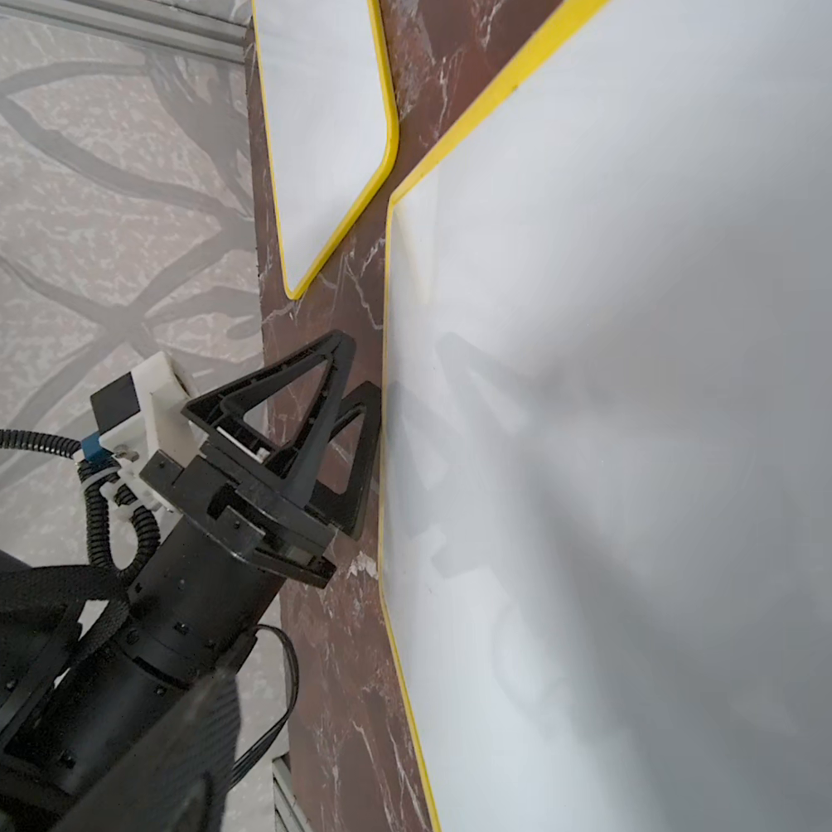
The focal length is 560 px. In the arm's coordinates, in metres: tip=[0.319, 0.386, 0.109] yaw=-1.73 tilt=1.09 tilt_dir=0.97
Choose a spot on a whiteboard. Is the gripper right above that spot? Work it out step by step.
Whiteboard: at (743, 265)
Where the gripper would land: (770, 583)
Gap right in the picture ~ -0.008 m
Gap up in the picture ~ 0.075 m
Picture right, in the arm's axes = (cos(yaw), sin(yaw)) = (cos(-1.73), sin(-1.73)) = (-0.159, -0.987)
Picture up, in the arm's axes = (-sin(yaw), cos(yaw)) = (0.987, -0.159)
Move = gap right * picture right + gap up * picture up = -0.008 * (-0.159, -0.987) + 0.075 * (0.987, -0.159) = (0.075, -0.004) m
Goal = tip + move = (0.319, 0.386) + (0.075, -0.004) = (0.394, 0.382) m
Distance to move = sqrt(0.075**2 + (-0.004)**2) = 0.075 m
Lined up (within 0.02 m)? 0.075 >= 0.02, so no
